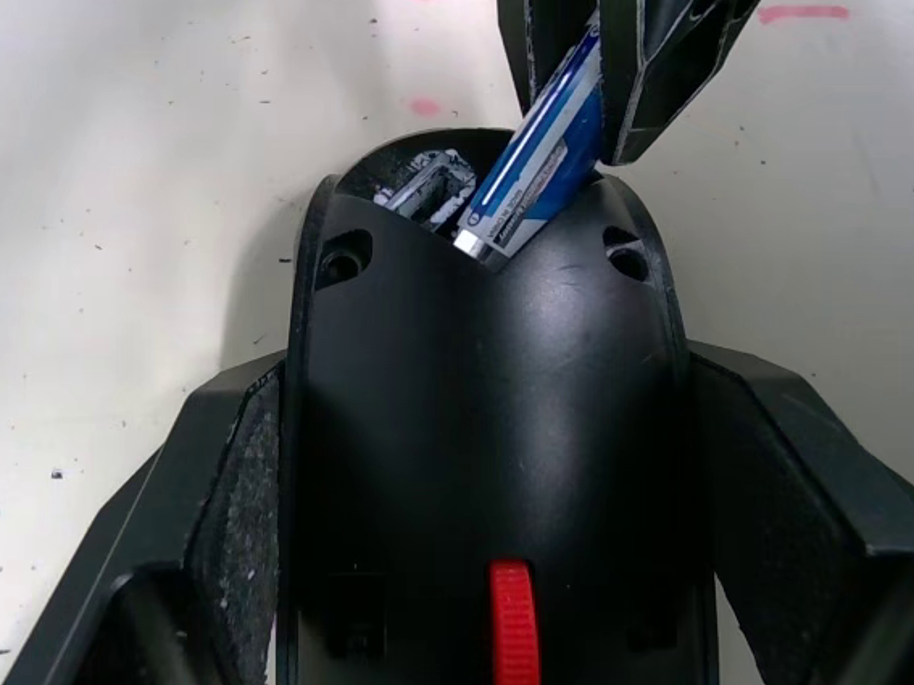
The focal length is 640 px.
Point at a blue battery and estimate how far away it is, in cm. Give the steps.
Pixel: (545, 165)
Endpoints: (521, 126), (598, 176)
Apparent size = sqrt((598 - 521)^2 + (176 - 126)^2) = 92 px
Actual size ≈ 1.4 cm
Distance = focal length * actual size / apparent size = 640 * 1.4 / 92 = 9.7 cm
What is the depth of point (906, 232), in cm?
12.0
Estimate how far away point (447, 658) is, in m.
0.072
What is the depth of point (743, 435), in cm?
7.2
